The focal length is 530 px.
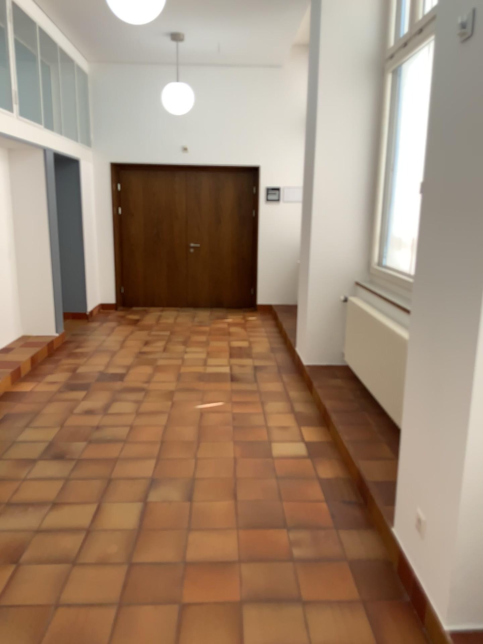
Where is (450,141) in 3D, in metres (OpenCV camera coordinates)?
(0.74, -0.62, 1.86)

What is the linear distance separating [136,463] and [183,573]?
108 centimetres

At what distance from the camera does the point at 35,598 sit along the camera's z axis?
213cm

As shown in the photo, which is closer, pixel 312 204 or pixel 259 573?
pixel 259 573

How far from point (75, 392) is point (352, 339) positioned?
7.95ft

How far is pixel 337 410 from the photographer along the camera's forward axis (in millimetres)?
3967

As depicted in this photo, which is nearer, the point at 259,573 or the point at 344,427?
the point at 259,573

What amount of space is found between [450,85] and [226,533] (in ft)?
7.15

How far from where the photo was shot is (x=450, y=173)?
1878 millimetres

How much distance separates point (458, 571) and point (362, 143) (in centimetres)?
378

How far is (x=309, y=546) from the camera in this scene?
2.51 meters

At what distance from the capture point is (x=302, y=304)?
4961 mm

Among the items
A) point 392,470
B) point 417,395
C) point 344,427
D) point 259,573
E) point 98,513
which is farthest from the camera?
point 344,427

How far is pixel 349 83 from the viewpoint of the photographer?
15.2 feet

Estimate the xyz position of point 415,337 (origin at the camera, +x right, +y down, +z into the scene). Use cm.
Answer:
(68, 9, 204)

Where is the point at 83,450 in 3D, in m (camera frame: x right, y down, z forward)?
(-1.03, 0.88, 3.43)

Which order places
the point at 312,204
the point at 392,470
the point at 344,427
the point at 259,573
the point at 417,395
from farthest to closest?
the point at 312,204 > the point at 344,427 > the point at 392,470 > the point at 259,573 > the point at 417,395

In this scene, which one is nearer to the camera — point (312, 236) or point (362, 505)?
point (362, 505)

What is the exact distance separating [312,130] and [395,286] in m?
1.58

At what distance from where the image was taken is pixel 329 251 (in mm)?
4879

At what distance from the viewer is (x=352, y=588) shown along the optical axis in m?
2.22

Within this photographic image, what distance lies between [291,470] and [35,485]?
1.51 meters

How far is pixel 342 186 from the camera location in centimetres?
479
